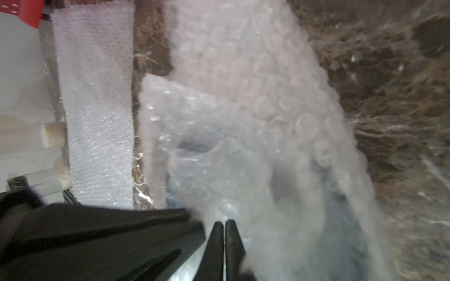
Q: What left/right and up/down correction puts the bubble wrap sheet at pixel (92, 29) dead ahead of the jaws?
A: 20 cm left and 12 cm up to line up with the bubble wrap sheet at pixel (92, 29).
Q: the depth at the bubble wrap sheet at pixel (92, 29)?
A: Looks like 24 cm.
